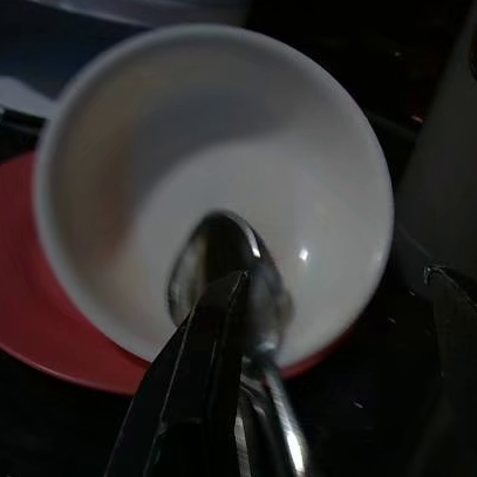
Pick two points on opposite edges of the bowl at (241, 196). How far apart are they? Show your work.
Real size ≈ 14.7 cm
Endpoints: (35, 184), (391, 205)
Size in pixels = √((391 - 35)² + (205 - 184)²) = 357 px
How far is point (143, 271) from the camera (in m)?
0.209
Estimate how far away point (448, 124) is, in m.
0.270
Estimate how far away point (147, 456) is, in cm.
6.3
